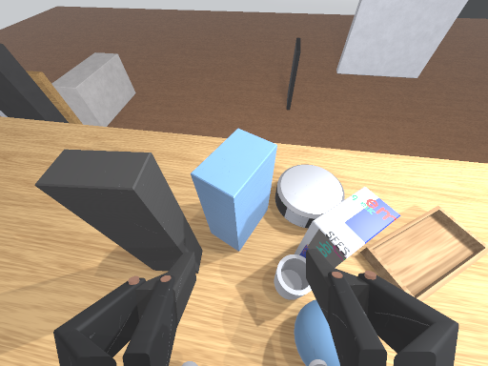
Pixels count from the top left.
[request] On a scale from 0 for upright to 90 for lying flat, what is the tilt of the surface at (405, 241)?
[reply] 90 degrees
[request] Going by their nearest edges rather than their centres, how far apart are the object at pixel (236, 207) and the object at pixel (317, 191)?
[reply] 0.013 m
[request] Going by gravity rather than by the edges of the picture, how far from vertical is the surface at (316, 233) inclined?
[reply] 1 degree
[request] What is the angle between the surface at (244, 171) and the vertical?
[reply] 90 degrees
